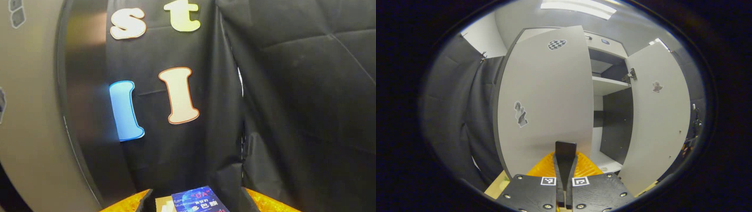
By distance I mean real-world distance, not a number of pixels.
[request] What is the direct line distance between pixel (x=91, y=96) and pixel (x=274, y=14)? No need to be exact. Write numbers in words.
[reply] Six hundred ninety-seven millimetres.
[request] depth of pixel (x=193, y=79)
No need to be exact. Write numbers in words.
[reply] Nine hundred four millimetres.
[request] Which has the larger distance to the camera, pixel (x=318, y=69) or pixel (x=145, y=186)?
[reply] Pixel (x=145, y=186).
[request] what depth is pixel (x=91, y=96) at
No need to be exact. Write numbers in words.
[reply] Three hundred sixty-one millimetres.
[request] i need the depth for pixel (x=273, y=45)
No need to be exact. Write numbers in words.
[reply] Five hundred seventy-five millimetres.
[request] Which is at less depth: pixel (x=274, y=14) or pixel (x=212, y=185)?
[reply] Pixel (x=274, y=14).
